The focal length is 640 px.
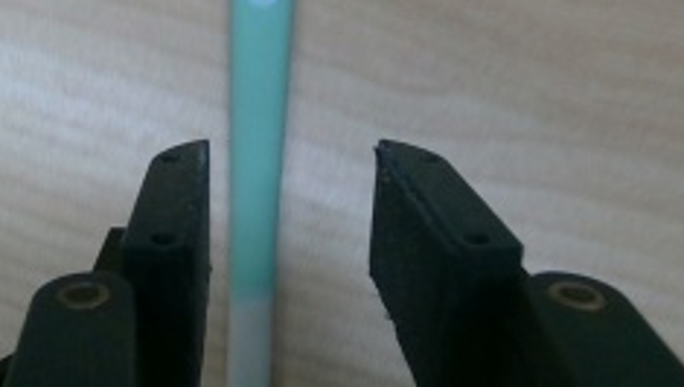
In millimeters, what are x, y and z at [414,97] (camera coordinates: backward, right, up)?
(-152, 17, 23)

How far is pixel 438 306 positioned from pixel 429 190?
0.64 inches

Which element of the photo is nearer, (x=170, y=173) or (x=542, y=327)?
(x=542, y=327)

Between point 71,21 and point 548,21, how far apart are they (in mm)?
115

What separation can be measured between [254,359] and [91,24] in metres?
0.085

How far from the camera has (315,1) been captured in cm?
15.1

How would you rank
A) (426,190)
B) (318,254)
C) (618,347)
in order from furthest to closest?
(318,254) > (426,190) > (618,347)

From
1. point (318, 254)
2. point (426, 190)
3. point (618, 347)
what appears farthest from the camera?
point (318, 254)

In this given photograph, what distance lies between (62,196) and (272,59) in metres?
0.057

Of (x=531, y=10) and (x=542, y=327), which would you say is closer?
(x=542, y=327)

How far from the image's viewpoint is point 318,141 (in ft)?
0.481

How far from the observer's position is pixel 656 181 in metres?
0.160

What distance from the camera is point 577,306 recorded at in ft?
0.240

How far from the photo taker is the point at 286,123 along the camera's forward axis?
0.478 feet

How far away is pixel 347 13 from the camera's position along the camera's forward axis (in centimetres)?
15.2

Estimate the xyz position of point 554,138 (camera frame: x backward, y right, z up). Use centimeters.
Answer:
(-15.7, 4.9, 1.3)

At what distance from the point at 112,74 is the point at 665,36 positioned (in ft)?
0.439

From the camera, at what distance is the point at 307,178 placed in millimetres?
145

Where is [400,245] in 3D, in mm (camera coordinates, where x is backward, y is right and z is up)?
(-94, 8, -7)

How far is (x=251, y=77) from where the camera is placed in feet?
0.469

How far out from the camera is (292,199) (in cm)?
14.4

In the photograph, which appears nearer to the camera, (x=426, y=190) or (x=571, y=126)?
(x=426, y=190)

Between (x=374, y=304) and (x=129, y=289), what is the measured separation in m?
0.082
